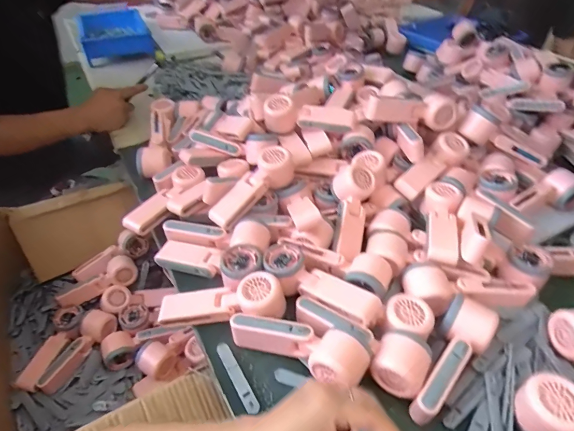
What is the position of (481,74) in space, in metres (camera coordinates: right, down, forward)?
(0.487, -0.353, 0.939)

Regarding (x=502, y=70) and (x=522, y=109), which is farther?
(x=502, y=70)

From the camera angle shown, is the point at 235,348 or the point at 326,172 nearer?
the point at 235,348

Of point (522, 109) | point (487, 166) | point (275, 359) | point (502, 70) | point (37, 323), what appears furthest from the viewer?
point (502, 70)

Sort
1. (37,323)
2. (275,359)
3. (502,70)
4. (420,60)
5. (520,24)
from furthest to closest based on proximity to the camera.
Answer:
(520,24) → (420,60) → (502,70) → (37,323) → (275,359)

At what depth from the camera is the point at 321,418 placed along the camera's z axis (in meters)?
0.300

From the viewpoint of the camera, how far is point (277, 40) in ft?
3.574

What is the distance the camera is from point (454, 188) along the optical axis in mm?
606

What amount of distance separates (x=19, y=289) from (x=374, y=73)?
900 millimetres

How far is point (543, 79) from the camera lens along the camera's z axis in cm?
88.5

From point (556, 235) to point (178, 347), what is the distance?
2.302 feet

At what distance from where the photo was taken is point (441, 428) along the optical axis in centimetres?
41.1

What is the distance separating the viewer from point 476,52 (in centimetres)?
105.1

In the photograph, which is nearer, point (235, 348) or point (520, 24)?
point (235, 348)

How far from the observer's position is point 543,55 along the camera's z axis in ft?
3.066

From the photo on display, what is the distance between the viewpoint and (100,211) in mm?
846

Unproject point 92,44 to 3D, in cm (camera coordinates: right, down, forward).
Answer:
(-55.4, -48.7, 103.7)

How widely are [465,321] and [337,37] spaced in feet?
3.149

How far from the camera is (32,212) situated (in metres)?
0.769

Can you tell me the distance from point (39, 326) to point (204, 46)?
88.5 cm

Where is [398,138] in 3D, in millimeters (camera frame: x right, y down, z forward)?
(207, -144, 696)

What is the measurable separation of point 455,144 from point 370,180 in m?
0.181

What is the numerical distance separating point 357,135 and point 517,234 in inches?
11.69
